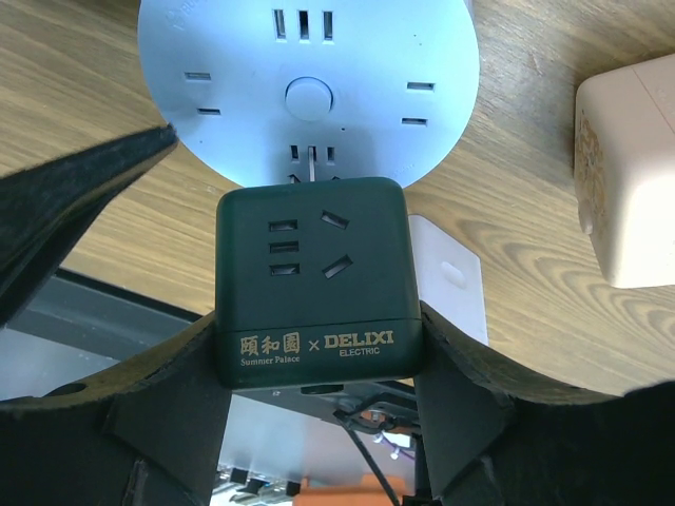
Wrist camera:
### distance camera the surface at (x=39, y=207)
Round it. Answer in a sentence.
The camera sees the surface at (x=39, y=207) at a depth of 0.08 m.

### Depth order question: does the surface at (x=640, y=34) come after the surface at (x=110, y=420) going away from the camera? Answer yes or no.
yes

### Give me the depth of the surface at (x=87, y=115). Round it. Answer in a sentence.
The range from the camera to the surface at (x=87, y=115) is 0.18 m.

### The surface at (x=254, y=206) is how far from the camera? Round it. Answer in a sentence.
The distance between the lens and the surface at (x=254, y=206) is 0.12 m.

### Tell me the distance from the camera to the surface at (x=452, y=370). Round it. Answer in a sentence.
The estimated depth of the surface at (x=452, y=370) from the camera is 0.09 m.

### The surface at (x=508, y=467) is how far from the camera? Round it. Answer in a sentence.
In this image, the depth of the surface at (x=508, y=467) is roughly 0.06 m.

